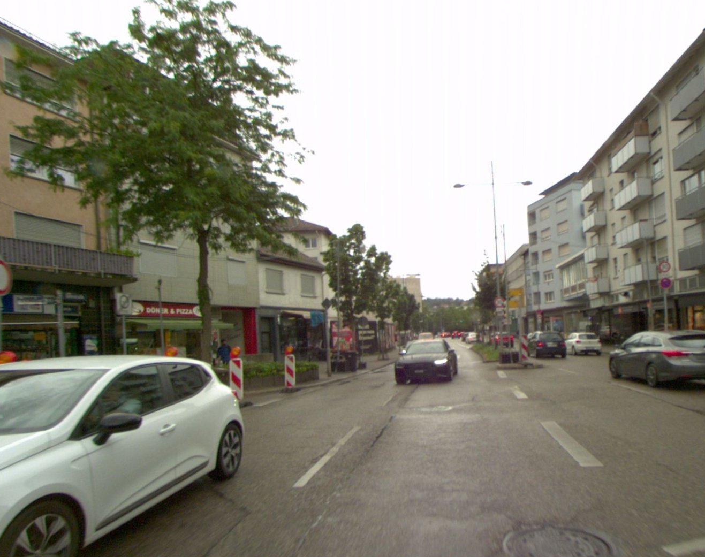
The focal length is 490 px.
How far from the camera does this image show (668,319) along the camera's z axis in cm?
3226

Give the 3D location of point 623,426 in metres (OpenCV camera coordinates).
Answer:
(4.67, 2.50, 7.47)

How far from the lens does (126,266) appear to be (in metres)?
21.9

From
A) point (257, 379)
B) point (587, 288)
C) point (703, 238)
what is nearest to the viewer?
point (257, 379)

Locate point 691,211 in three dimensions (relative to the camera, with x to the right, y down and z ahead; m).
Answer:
(17.93, -3.64, 23.60)

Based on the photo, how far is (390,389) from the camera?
51.7ft

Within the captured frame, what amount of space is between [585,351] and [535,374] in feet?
38.4

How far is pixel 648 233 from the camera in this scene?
2950 centimetres

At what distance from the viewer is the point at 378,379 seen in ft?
66.4

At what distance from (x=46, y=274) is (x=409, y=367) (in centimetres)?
1293

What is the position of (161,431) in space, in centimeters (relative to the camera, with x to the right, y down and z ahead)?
(-162, 136, 450)

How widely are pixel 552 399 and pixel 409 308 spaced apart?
42.2 meters

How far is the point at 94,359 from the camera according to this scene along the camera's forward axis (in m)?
21.7

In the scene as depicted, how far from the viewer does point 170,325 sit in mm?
23839

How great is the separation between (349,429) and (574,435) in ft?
12.9

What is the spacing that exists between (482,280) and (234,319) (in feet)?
52.5

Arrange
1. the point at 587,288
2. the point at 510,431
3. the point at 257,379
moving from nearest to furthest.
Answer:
the point at 510,431, the point at 257,379, the point at 587,288

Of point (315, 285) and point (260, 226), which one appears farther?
point (315, 285)

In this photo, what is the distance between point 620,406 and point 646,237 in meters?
24.8

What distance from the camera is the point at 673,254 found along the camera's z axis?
27262 millimetres

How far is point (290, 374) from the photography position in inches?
633

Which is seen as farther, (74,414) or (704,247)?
(704,247)

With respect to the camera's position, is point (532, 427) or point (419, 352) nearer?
point (532, 427)
